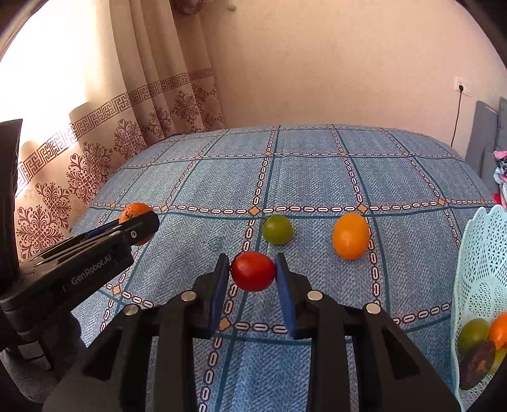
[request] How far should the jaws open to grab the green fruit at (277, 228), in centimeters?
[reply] 2.8 centimeters
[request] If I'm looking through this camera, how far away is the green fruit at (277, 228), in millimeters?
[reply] 176 millimeters
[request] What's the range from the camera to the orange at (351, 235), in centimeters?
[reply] 14.7 centimeters
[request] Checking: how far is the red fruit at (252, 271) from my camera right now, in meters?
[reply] 0.108 meters
